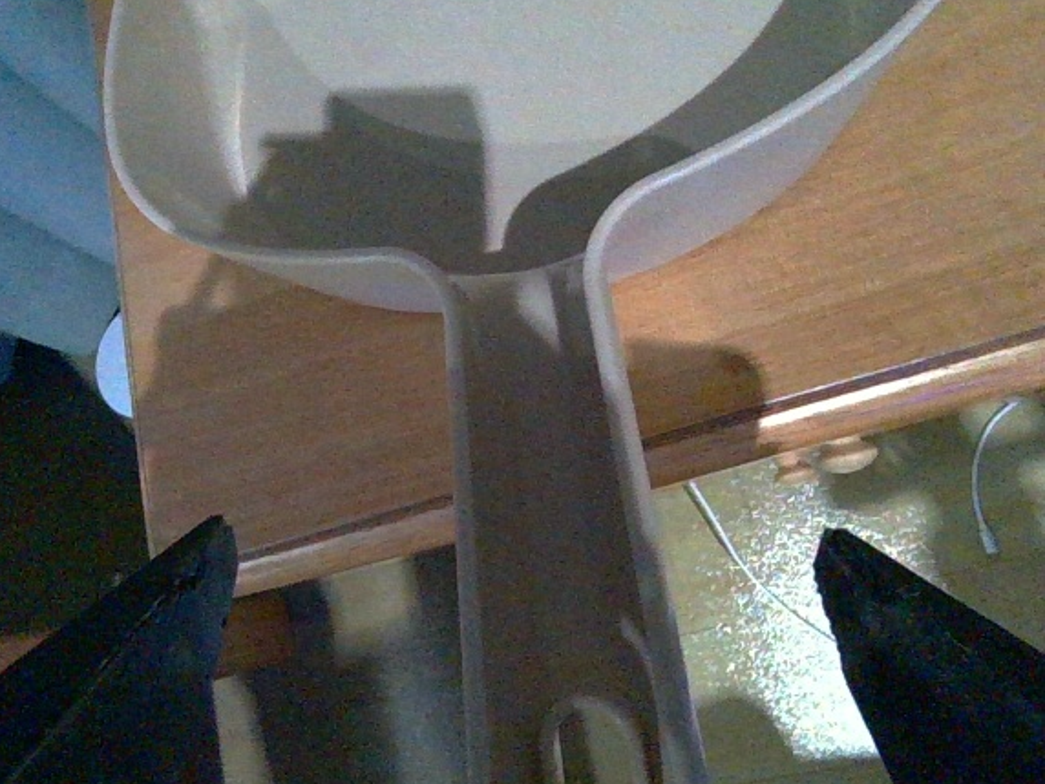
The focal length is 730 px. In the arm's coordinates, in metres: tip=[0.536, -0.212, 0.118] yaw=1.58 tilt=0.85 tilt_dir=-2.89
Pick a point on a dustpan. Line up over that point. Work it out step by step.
Dustpan: pixel (424, 75)
Where the gripper would land: (578, 578)
Offset right in the picture ≈ -0.042 m
Offset up in the picture ≈ 0.151 m
Picture right, in the arm's axes = (cos(yaw), sin(yaw)) = (cos(1.58), sin(1.58)) = (-0.009, 1.000)
Picture up, in the arm's axes = (-sin(yaw), cos(yaw)) = (-1.000, -0.009)
Move = offset right × picture right + offset up × picture up = -0.042 × (-0.009, 1.000) + 0.151 × (-1.000, -0.009) = (-0.151, -0.043) m
Goal = tip + move = (0.536, -0.212) + (-0.151, -0.043) = (0.385, -0.255) m
Length of the move = √((-0.151)² + (-0.043)²) = 0.157 m
Lined up to begin with (within 0.02 m)? 0.157 ≥ 0.02, so no
